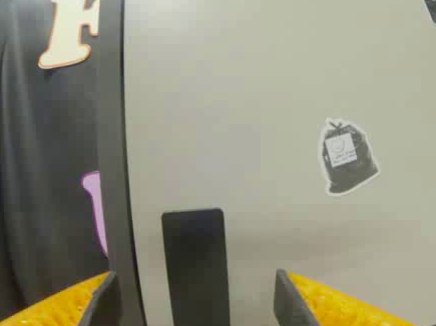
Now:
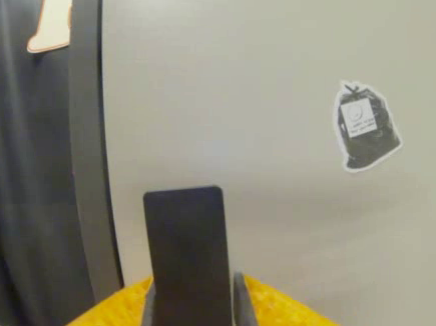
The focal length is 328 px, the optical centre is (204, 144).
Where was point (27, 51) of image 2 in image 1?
[38, 66]
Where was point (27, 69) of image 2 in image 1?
[38, 83]
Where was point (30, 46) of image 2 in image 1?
[41, 61]
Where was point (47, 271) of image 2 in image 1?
[53, 278]
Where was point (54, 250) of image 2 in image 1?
[61, 258]
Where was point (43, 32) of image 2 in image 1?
[54, 48]
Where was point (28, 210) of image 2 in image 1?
[37, 219]
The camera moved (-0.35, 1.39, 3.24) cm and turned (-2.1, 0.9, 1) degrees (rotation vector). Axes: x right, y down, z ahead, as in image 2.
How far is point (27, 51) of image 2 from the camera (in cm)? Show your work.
In image 1: (38, 66)
Lens distortion: too large to triangulate
Estimated depth ≈ 76.5 cm
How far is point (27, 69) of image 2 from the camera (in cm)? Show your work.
In image 1: (38, 83)
Lens distortion: too large to triangulate
Estimated depth ≈ 75.6 cm
